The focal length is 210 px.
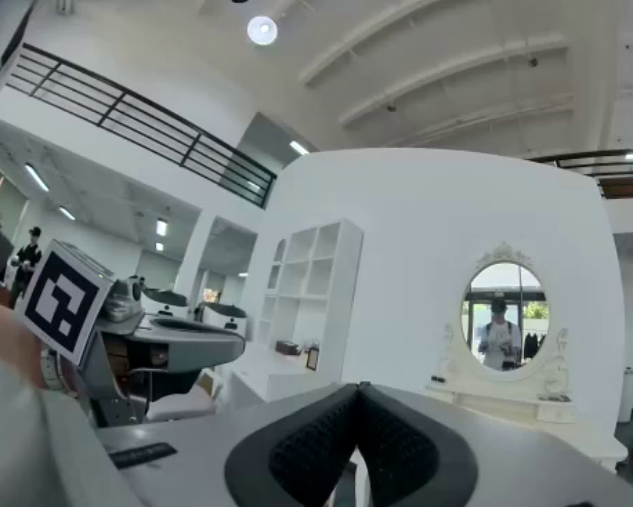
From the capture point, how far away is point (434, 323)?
3.305 feet

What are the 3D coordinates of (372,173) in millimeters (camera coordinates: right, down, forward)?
(522, -793, 1940)

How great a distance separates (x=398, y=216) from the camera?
4.928ft

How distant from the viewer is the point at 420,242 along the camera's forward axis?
127.2cm

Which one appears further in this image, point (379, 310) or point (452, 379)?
point (379, 310)

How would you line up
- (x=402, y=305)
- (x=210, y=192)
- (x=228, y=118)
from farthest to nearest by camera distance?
(x=228, y=118) > (x=210, y=192) > (x=402, y=305)

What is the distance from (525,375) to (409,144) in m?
5.650

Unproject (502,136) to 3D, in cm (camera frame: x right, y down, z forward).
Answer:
(417.2, -296.6, 343.0)

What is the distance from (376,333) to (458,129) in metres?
5.299

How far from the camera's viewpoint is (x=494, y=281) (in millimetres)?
832

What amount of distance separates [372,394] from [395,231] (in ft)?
4.941

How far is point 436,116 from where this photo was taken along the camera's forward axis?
4055 millimetres

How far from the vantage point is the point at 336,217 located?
209.5 centimetres

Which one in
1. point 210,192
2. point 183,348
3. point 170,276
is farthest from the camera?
point 170,276

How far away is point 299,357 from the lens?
147.8cm

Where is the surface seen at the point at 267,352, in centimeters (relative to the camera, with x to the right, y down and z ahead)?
(-44.1, 83.2, 167.3)

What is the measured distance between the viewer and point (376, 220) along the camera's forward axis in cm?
166.4

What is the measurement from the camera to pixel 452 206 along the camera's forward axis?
1.179 meters

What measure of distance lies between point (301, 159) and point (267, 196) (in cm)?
101.0

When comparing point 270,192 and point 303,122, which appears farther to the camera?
point 303,122

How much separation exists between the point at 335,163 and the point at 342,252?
1.535 m

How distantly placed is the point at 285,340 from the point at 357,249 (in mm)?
1075

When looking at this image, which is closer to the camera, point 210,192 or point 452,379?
point 452,379
